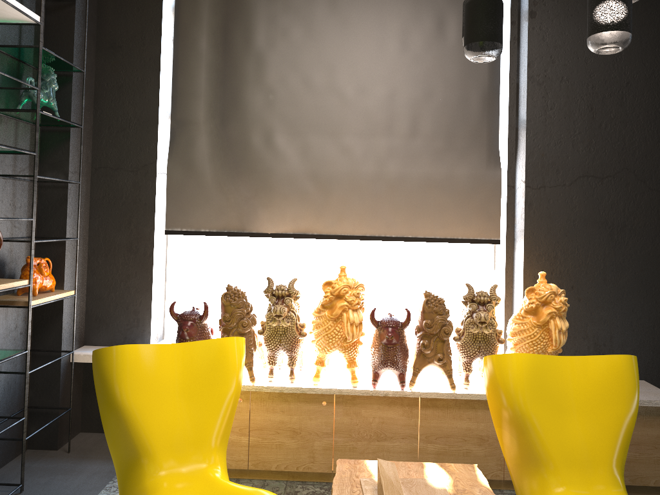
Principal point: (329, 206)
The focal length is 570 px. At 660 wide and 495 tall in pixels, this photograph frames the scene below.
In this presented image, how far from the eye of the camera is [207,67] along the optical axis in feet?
12.3

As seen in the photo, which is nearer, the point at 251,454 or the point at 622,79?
the point at 251,454

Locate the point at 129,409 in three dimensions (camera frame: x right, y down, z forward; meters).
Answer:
(-0.79, 0.81, 2.26)

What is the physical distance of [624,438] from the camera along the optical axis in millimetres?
2305

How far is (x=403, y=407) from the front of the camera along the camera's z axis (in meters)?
3.05

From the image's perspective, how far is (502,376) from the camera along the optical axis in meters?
2.37

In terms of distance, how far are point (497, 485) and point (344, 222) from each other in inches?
68.1

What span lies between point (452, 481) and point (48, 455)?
237 cm

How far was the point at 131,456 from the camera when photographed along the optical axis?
226 cm

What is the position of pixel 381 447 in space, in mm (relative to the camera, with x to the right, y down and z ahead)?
(277, 1291, 3048)

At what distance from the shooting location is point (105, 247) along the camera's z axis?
374 cm

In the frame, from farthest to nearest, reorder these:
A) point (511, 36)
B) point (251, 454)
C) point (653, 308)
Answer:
point (511, 36)
point (653, 308)
point (251, 454)

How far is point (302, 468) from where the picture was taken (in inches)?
120

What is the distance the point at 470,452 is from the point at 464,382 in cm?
36

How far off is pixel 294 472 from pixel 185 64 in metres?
2.59

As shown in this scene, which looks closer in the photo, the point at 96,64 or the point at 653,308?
the point at 653,308

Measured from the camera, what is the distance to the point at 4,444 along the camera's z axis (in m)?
3.18

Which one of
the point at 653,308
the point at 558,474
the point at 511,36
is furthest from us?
the point at 511,36

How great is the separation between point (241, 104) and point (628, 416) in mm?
2732

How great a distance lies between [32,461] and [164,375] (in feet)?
4.97

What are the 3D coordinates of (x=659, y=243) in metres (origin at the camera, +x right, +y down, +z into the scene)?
(1.98, 0.22, 3.42)

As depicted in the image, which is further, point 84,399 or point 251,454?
point 84,399

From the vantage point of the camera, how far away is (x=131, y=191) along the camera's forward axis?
3744 millimetres
